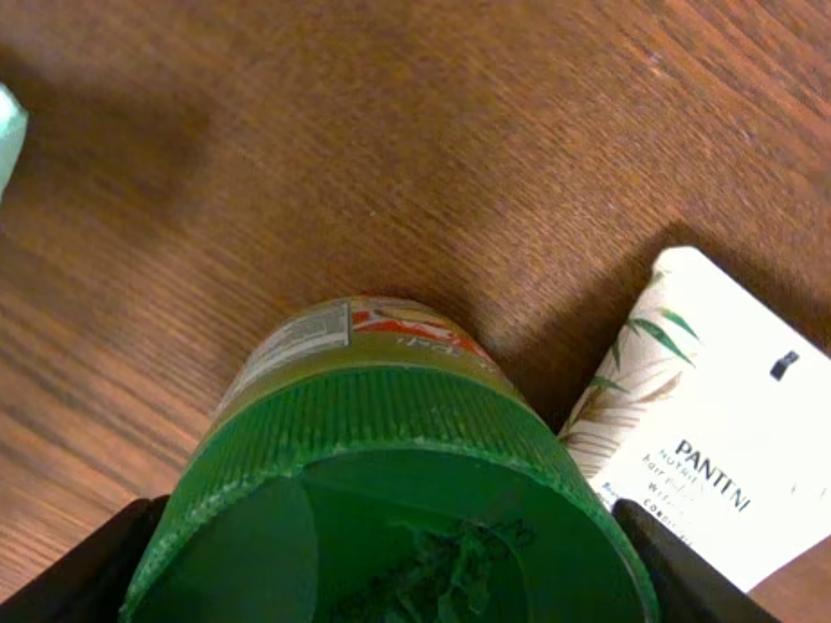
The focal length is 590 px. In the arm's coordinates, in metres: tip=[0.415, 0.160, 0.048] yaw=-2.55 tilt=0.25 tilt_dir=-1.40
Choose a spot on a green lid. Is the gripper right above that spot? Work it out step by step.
Green lid: pixel (386, 521)
Going straight down, the gripper lands at: (368, 501)
Error right in the image: about 0.004 m
Error up in the image: about -0.004 m
Image right, in the arm's axes = (cos(yaw), sin(yaw)) = (cos(-2.55), sin(-2.55)) = (-0.830, -0.558)
Image up, in the arm's axes = (-sin(yaw), cos(yaw)) = (0.558, -0.830)
Move = error right * image right + error up * image up = 0.004 * (-0.830, -0.558) + (-0.004) * (0.558, -0.830) = (-0.006, 0.001) m
Target = tip + move = (0.415, 0.160) + (-0.006, 0.001) = (0.409, 0.161) m
Distance to move = sqrt((-0.006)^2 + 0.001^2) = 0.006 m
Lined up (within 0.02 m)? 0.006 < 0.02, so yes
